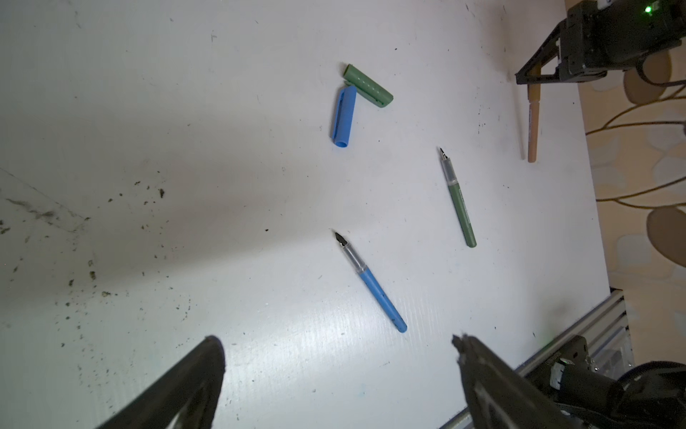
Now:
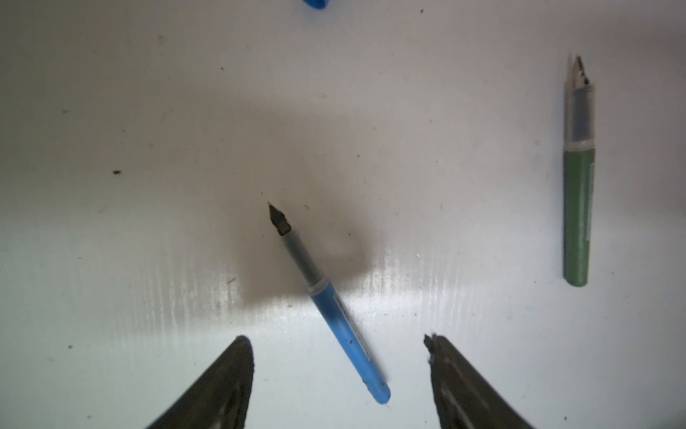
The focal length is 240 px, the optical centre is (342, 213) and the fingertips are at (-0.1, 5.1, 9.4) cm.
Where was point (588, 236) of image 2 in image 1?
[469, 221]
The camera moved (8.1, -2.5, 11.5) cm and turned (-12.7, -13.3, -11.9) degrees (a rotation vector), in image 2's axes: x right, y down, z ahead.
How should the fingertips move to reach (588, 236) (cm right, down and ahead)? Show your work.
In image 1: (469, 221)
Lens distortion: small
Without the rotation = (469, 221) rotated by (12.7, 13.3, 11.9) degrees = (553, 202)
Parallax in x = 553 - 588 = -35 px
Pixels from centre = 553 - 342 = 211 px
Depth = (focal length × move right - pixels from centre × move ahead) / parallax = (240 × 8.1 - 211 × 11.5) / (-35) = (1944 - 2426.5) / (-35) = -482.5 / (-35) = 13.8 cm
Right of the camera = (x - centre x) × depth / focal length = (588 - 342) × 13.8 / 240 = 14.1 cm
Down from the camera = (y - centre y) × depth / focal length = (236 - 213) × 13.8 / 240 = 1.3 cm
Offset = (right, down, depth) - fingertips = (14.1, 1.3, 13.8) - (-0.1, 5.1, 9.4) = (14.2, -3.8, 4.4) cm
If I closed now, would that point be between the fingertips? no
